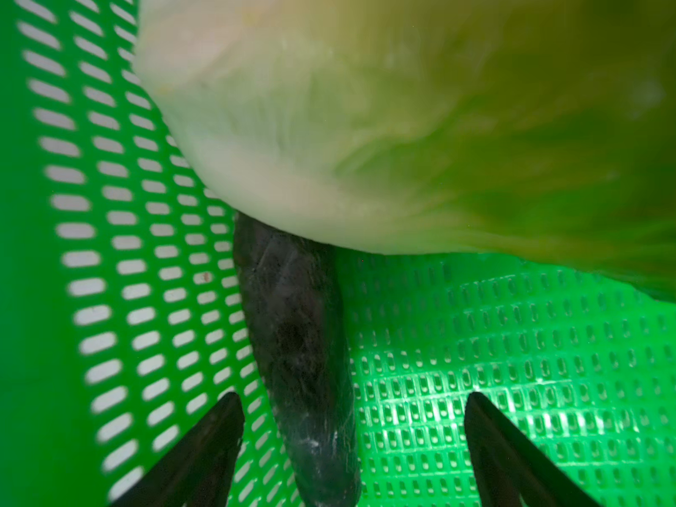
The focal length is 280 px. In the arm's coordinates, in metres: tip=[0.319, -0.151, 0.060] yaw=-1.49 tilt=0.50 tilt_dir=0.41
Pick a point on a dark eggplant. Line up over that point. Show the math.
Dark eggplant: at (299, 342)
Spot straight below the gripper: (366, 359)
Offset right in the picture: about -0.022 m
Offset up in the picture: about 0.017 m
Picture right, in the arm's axes = (cos(yaw), sin(yaw)) = (cos(-1.49), sin(-1.49)) = (0.081, -0.997)
Picture up, in the arm's axes = (-sin(yaw), cos(yaw)) = (0.997, 0.081)
Move = offset right * picture right + offset up * picture up = -0.022 * (0.081, -0.997) + 0.017 * (0.997, 0.081) = (0.015, 0.023) m
Goal = tip + move = (0.319, -0.151) + (0.015, 0.023) = (0.334, -0.128) m
Length of the move = sqrt(0.015^2 + 0.023^2) = 0.027 m
Already lined up (within 0.02 m)? 0.027 >= 0.02, so no
